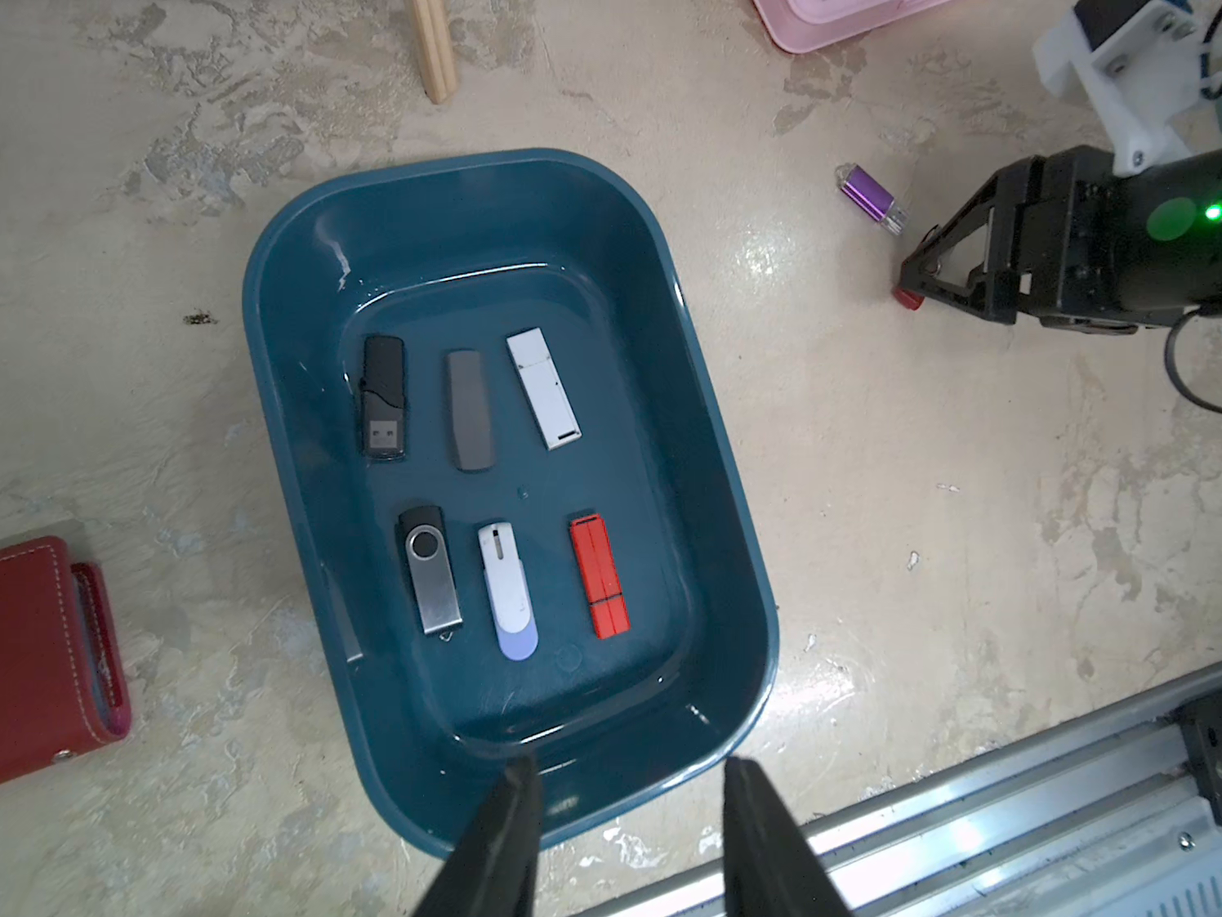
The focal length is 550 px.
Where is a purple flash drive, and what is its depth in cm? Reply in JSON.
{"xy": [854, 181], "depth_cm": 33.9}
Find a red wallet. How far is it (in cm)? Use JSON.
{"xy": [0, 668], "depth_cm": 20.0}
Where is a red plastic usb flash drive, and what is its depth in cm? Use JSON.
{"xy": [588, 529], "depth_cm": 26.9}
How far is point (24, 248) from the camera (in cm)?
23.7
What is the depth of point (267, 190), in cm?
26.4
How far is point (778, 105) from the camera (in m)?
0.338
